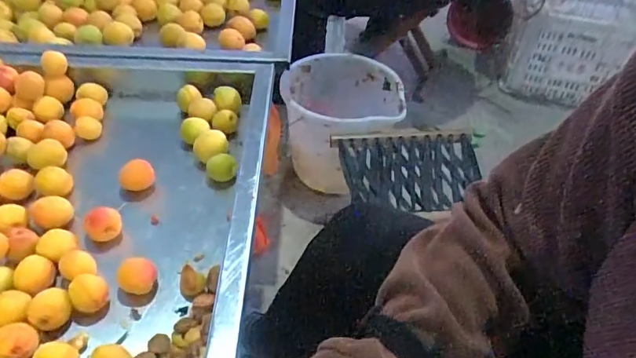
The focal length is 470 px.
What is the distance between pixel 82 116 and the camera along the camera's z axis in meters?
0.651

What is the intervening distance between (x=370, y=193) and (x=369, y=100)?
355 millimetres

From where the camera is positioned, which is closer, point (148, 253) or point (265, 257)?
point (148, 253)

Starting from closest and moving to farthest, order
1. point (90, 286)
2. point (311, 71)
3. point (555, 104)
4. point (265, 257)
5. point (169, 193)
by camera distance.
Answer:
1. point (90, 286)
2. point (169, 193)
3. point (265, 257)
4. point (311, 71)
5. point (555, 104)

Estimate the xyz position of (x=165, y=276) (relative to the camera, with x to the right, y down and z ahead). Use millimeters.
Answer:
(-169, 108, 521)

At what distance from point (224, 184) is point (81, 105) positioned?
24.8 cm

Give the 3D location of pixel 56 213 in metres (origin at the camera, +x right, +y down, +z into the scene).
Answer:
(-0.302, 0.040, 0.546)

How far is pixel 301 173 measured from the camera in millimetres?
1105

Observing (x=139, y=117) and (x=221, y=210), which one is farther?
(x=139, y=117)

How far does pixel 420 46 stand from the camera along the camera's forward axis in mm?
1469

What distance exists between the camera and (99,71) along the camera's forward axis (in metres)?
0.693

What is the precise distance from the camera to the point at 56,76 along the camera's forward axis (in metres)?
0.682

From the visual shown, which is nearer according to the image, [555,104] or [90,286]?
[90,286]

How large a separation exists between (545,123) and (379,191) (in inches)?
31.79

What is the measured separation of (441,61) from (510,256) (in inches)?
52.85

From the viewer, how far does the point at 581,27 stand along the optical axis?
1.307 meters

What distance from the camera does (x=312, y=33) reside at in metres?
1.314

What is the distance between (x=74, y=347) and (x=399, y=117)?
0.717m

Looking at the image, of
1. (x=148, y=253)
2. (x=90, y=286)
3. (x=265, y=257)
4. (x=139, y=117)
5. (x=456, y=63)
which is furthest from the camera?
(x=456, y=63)

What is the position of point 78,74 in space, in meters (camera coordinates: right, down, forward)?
(-0.352, -0.154, 0.692)

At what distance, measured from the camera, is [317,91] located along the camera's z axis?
1.125 m

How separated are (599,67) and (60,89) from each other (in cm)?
135.5

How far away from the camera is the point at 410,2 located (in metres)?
1.186
